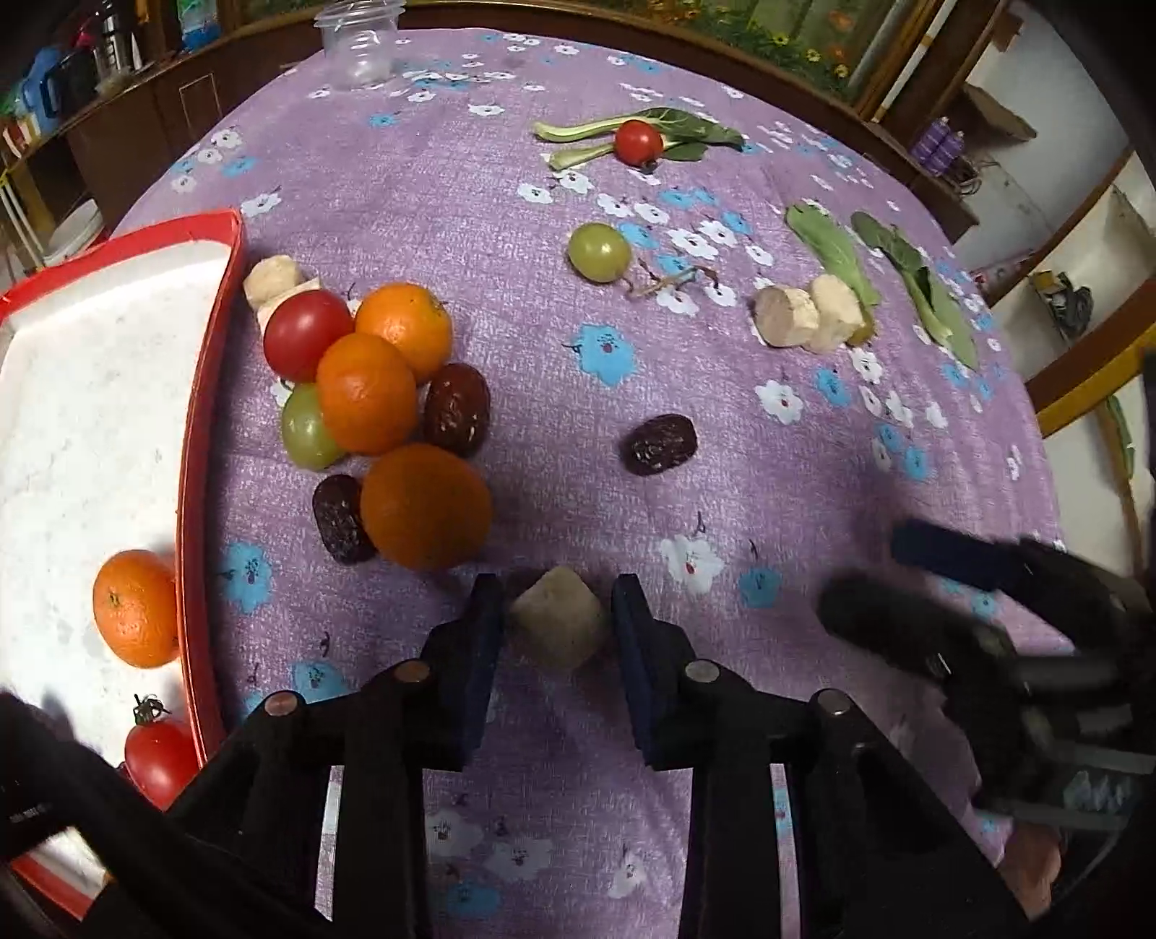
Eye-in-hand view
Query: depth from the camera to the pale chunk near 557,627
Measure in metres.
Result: approx. 0.107 m
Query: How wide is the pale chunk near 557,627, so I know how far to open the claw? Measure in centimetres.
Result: approx. 2.0 cm
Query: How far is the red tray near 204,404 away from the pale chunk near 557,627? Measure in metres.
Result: approx. 0.131 m
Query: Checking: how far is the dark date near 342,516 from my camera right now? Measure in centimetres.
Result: approx. 11.6 cm
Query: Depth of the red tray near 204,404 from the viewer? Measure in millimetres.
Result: approx. 112 mm
